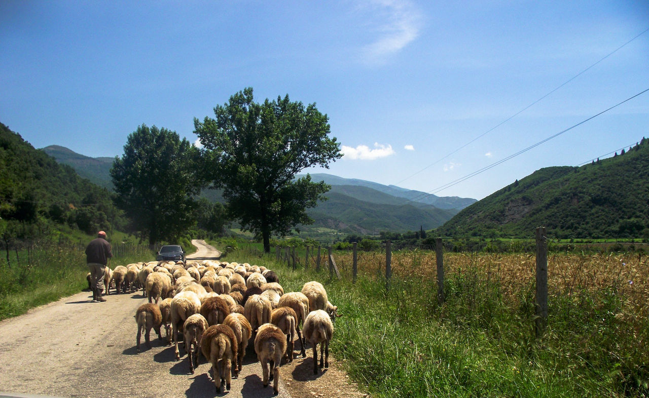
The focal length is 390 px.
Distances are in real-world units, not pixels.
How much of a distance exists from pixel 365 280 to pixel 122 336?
234 inches

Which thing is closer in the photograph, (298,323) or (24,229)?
(298,323)

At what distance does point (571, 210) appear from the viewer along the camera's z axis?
22359mm

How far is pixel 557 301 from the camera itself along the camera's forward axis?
217 inches

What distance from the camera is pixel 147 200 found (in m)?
47.2

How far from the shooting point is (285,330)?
626 cm

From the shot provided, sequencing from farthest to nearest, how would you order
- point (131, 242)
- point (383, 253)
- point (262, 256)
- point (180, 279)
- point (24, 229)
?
point (24, 229) → point (131, 242) → point (262, 256) → point (383, 253) → point (180, 279)

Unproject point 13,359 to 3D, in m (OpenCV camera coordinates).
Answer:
(-4.86, 2.51, 6.03)

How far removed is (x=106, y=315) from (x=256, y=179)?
23705 mm

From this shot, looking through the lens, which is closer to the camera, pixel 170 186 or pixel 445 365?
pixel 445 365

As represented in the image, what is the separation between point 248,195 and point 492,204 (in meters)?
21.5

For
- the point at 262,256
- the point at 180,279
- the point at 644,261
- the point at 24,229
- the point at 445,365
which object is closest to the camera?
the point at 445,365

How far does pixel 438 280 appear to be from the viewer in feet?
23.9

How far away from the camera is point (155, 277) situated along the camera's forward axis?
1041cm

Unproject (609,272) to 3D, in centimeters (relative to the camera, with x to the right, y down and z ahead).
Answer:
(452, 116, 614)

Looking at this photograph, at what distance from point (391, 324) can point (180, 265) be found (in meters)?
10.9

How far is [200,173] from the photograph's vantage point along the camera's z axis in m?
35.6

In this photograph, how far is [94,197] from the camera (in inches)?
3086

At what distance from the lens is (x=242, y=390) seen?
16.5 ft

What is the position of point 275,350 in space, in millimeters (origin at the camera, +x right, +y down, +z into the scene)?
(-649, 1986, 5066)

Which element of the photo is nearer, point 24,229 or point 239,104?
point 239,104

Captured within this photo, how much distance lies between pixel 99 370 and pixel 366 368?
3855 mm

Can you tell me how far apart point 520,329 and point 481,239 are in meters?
11.0
